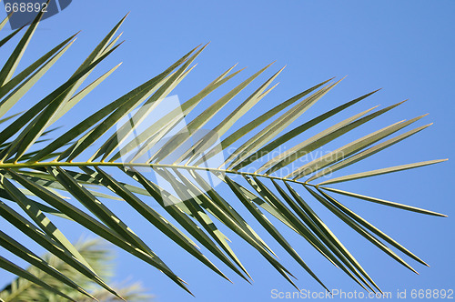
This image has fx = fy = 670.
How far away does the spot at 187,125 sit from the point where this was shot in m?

Approx. 1.22 metres

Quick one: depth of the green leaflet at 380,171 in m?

Approx. 1.26 metres

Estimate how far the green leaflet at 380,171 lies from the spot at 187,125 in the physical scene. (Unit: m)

Approx. 0.37 metres

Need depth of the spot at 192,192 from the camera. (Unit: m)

Approx. 1.20 metres

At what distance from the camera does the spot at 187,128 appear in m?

Approx. 1.22 metres

